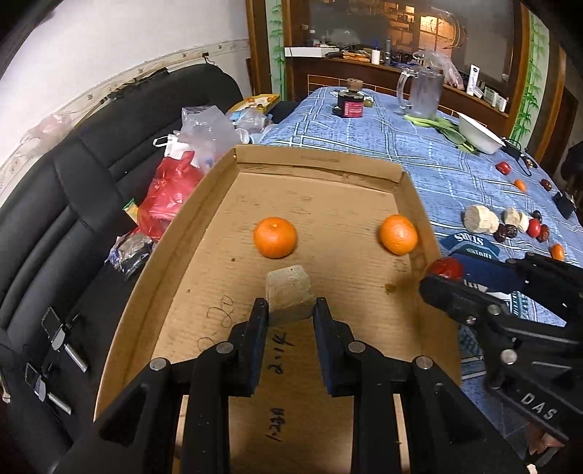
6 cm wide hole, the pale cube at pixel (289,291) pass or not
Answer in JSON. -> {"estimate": true}
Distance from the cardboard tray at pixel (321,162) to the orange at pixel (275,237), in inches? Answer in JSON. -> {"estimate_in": 5.0}
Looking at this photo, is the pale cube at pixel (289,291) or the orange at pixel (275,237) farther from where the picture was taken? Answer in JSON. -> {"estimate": "orange"}
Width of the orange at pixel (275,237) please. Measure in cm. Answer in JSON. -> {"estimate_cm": 3.4}
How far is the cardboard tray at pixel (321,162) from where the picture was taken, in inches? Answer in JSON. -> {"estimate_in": 9.5}
